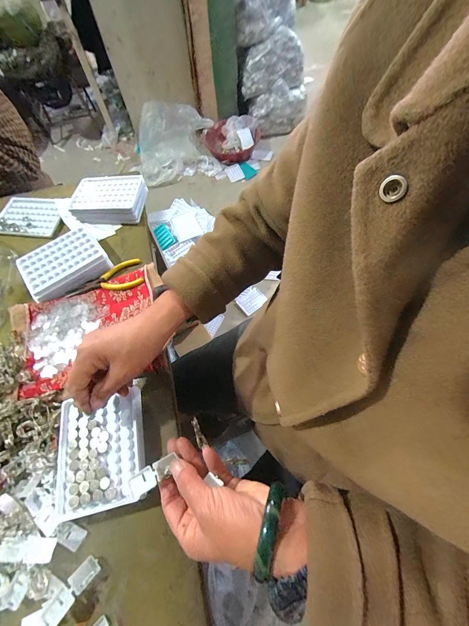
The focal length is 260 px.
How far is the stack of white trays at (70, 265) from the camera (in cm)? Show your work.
Edge pixels: (24, 284), (100, 245)
True span across the view ≈ 14.4 cm
Apparent span = √((100 − 24)² + (284 − 245)²) = 85 px
Depth = focal length × true span / apparent span = 260 × 14.4 / 85 = 44.0 cm
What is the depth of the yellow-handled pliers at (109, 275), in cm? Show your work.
Edge pixels: (73, 290), (140, 263)
True span across the view ≈ 12.1 cm
Apparent span = √((140 − 73)² + (290 − 263)²) = 72 px
Depth = focal length × true span / apparent span = 260 × 12.1 / 72 = 43.7 cm
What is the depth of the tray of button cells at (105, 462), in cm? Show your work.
Edge pixels: (68, 399), (68, 521)
True span across the view ≈ 14.7 cm
Apparent span = 521 − 399 = 122 px
Depth = focal length × true span / apparent span = 260 × 14.7 / 122 = 31.3 cm
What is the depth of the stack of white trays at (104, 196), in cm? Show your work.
Edge pixels: (71, 199), (146, 199)
True span across the view ≈ 14.8 cm
Apparent span = 146 − 71 = 75 px
Depth = focal length × true span / apparent span = 260 × 14.8 / 75 = 51.3 cm
